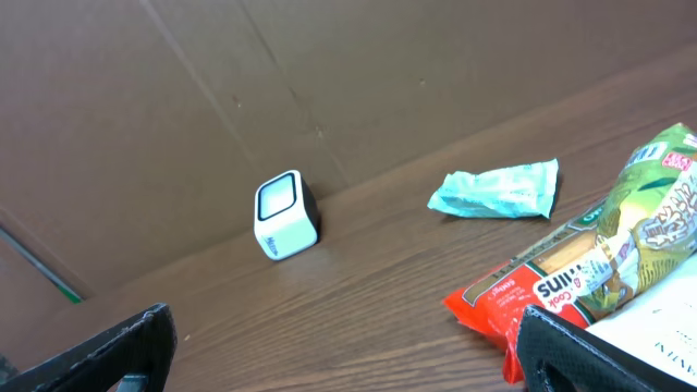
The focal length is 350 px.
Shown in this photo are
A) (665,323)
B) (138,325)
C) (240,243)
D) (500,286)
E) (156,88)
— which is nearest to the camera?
(138,325)

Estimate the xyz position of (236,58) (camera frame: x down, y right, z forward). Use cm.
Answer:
(-22.6, -18.0, 58.4)

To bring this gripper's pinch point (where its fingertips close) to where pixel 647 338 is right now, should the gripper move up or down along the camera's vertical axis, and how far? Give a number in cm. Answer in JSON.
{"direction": "down", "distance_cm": 4.7}

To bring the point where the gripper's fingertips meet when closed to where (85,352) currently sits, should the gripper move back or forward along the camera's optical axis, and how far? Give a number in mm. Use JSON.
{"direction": "back", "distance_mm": 29}

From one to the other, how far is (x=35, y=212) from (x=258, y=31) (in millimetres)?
688

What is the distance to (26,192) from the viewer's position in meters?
0.773

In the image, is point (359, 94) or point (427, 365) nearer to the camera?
point (427, 365)

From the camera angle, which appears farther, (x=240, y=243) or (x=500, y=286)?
(x=240, y=243)

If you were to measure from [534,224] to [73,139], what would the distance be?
0.818 m

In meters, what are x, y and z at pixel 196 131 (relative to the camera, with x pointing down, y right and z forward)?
(-0.118, -0.277, 0.656)

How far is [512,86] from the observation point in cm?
55.9

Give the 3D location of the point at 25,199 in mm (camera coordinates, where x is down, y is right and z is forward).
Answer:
(12, -716, 784)

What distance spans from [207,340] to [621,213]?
1.552 feet

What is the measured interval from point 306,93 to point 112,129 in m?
0.391

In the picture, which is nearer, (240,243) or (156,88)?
(156,88)

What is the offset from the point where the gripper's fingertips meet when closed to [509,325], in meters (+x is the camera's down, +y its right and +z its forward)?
(0.054, 0.112, 0.145)

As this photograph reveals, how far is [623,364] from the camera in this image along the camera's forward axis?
2.48 inches

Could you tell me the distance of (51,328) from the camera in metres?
0.847

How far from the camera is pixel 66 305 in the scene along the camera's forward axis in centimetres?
92.8

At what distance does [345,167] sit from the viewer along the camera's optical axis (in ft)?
2.158

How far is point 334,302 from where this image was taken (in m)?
0.407

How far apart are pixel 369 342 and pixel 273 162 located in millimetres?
424

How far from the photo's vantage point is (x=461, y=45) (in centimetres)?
53.9

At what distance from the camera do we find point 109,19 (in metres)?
0.575

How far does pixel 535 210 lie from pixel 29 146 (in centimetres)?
91.6

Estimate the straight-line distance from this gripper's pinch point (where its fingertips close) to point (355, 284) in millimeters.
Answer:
329

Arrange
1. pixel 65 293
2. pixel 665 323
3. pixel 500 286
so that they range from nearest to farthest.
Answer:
pixel 665 323 < pixel 500 286 < pixel 65 293
